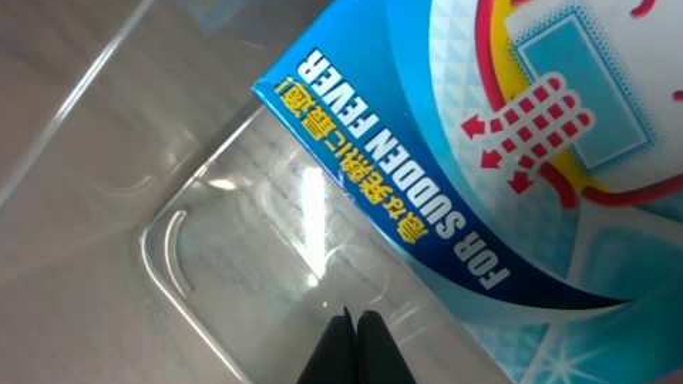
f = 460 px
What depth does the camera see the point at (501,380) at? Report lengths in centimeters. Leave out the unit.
13.8
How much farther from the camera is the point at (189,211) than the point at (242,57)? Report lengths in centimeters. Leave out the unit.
2.0
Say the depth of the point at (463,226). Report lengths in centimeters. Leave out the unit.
9.2
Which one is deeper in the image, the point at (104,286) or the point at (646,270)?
point at (104,286)
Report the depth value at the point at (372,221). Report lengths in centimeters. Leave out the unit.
9.5
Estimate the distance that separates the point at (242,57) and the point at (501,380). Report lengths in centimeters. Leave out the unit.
12.2
